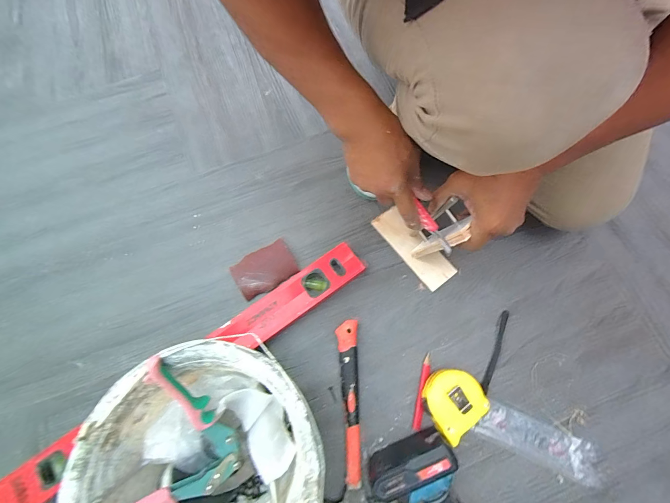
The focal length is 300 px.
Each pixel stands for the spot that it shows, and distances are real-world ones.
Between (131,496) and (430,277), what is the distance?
48.1 cm

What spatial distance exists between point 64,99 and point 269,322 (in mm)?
708

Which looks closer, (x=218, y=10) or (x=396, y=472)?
(x=396, y=472)

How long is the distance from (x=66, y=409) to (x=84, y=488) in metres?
0.215

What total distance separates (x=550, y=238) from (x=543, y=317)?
144 millimetres

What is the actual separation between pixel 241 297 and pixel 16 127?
0.659 m

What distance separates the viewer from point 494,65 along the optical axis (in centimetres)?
18.7

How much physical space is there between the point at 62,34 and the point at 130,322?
0.770 metres

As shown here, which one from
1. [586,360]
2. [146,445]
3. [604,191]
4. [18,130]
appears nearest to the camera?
[146,445]

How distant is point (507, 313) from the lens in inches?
18.86

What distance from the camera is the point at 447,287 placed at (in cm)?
49.8

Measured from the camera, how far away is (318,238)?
0.530 metres

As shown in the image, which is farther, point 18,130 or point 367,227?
point 18,130

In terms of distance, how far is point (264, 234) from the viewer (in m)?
0.536

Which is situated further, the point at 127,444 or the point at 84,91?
the point at 84,91

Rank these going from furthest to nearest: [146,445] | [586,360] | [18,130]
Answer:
[18,130] → [586,360] → [146,445]

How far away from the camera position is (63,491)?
28.9 cm

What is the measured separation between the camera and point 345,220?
54.1 cm

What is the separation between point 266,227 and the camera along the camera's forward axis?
541 mm

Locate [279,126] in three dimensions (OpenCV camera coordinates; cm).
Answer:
(-11.5, -25.7, 61.6)

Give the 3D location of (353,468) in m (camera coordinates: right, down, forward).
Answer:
(0.025, 0.291, 0.398)

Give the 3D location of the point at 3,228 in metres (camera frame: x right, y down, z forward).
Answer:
(-0.628, -0.043, 0.560)

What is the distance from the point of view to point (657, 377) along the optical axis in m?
0.451
